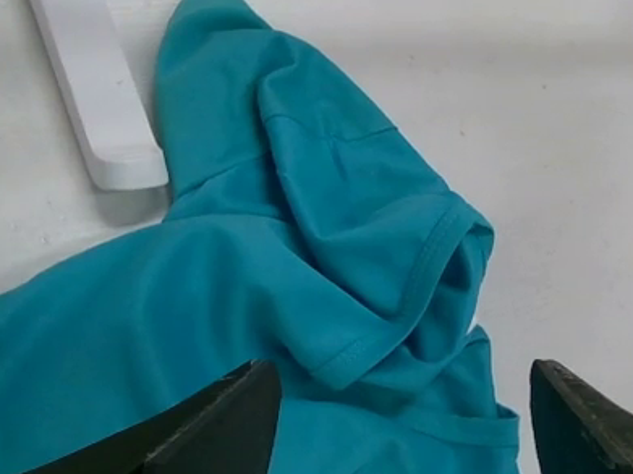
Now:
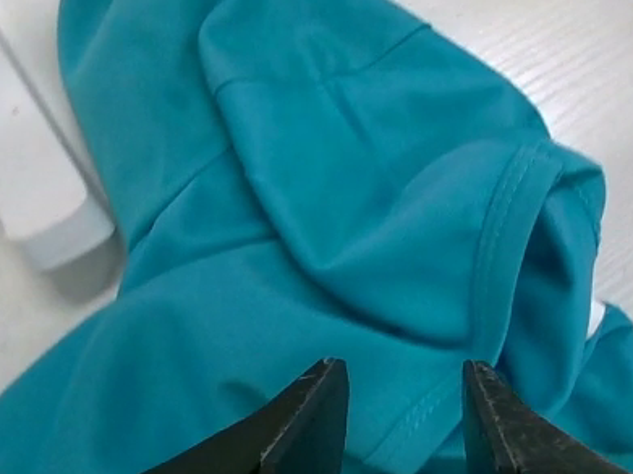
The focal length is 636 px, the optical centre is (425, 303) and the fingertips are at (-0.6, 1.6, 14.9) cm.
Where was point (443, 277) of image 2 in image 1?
[393, 266]
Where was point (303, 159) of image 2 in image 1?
[312, 177]
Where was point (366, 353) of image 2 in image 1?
[333, 300]
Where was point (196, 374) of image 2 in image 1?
[225, 278]
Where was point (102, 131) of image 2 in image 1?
[179, 117]
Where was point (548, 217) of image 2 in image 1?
[462, 247]
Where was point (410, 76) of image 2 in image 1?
[380, 154]
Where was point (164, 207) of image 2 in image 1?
[211, 177]
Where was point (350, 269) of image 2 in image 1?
[337, 244]
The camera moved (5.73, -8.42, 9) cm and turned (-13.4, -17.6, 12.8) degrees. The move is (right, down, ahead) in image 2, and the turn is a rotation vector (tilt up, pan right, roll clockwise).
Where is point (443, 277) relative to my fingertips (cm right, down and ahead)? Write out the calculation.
Match in image 1: (393, 266)
Lens distortion: small
Corrected for the turn = (393, 266) rotated by (13.4, 17.6, -12.8) degrees = (568, 94)
Parallax in y = 94 − 277 = -183 px
Pixels from centre = 94 − 303 = -209 px
Depth = (focal length × move down − pixels from centre × move ahead) ÷ parallax = (636 × (-8.42) − (-209) × 9) ÷ (-183) = (-5355.12 − (-1881)) ÷ (-183) = -3474.12 ÷ (-183) = 19.0 cm
Right of the camera = (x − centre x) × depth ÷ focal length = (443 − 425) × 19.0 ÷ 636 = 0.5 cm
Down from the camera = (y − centre y) × depth ÷ focal length = (277 − 303) × 19.0 ÷ 636 = -0.8 cm
Offset = (right, down, depth) − fingertips = (0.5, -0.8, 19.0) − (-0.6, 1.6, 14.9) = (1.1, -2.4, 4.1) cm
Between the fingers? no
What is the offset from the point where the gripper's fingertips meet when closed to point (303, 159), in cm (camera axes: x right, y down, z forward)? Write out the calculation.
Match in image 1: (312, 177)
Lens distortion: small
Corrected for the turn = (312, 177) rotated by (13.4, 17.6, -12.8) degrees = (463, 23)
Parallax in x = 463 − 303 = 160 px
Pixels from centre = 463 − 425 = 38 px
Depth = (focal length × move right − pixels from centre × move ahead) ÷ parallax = (636 × 5.73 − 38 × 9) ÷ 160 = (3644.28 − 342) ÷ 160 = 3302.28 ÷ 160 = 20.6 cm
Right of the camera = (x − centre x) × depth ÷ focal length = (303 − 425) × 20.6 ÷ 636 = -4.0 cm
Down from the camera = (y − centre y) × depth ÷ focal length = (159 − 303) × 20.6 ÷ 636 = -4.7 cm
Offset = (right, down, depth) − fingertips = (-4.0, -4.7, 20.6) − (-0.6, 1.6, 14.9) = (-3.4, -6.3, 5.7) cm
Between the fingers? no
